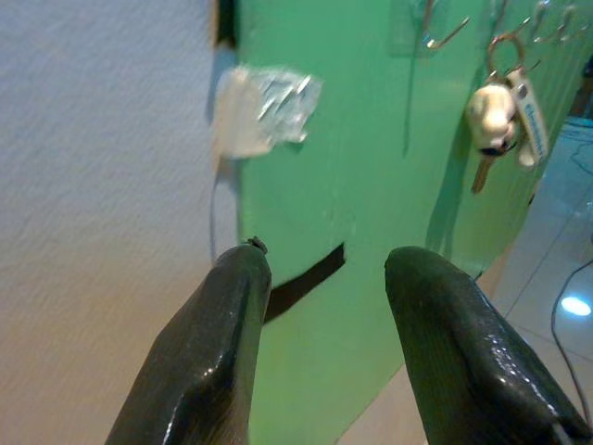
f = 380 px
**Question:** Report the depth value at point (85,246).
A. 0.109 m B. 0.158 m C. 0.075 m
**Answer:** A.

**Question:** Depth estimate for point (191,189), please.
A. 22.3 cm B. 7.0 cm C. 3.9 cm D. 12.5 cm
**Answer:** D.

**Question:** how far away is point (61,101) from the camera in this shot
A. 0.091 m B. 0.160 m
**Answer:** A.

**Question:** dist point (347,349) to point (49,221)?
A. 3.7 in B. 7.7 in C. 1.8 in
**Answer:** B.

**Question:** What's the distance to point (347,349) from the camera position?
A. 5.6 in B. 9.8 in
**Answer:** B.

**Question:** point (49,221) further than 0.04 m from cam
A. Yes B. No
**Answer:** A.

